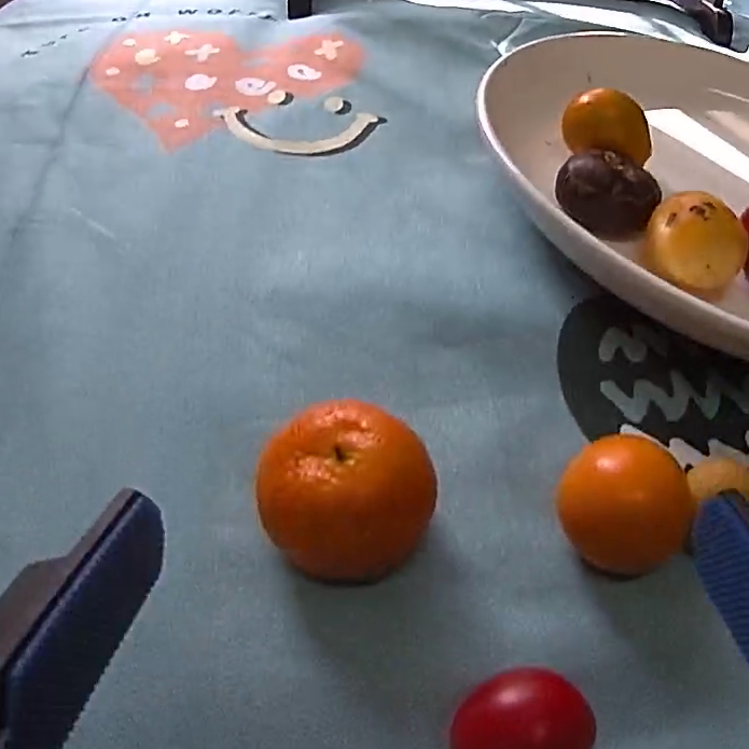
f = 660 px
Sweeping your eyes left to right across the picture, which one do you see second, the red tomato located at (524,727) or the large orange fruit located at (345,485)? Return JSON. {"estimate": "the red tomato"}
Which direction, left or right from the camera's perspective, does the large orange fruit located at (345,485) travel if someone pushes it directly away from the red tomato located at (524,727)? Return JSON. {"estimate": "left"}
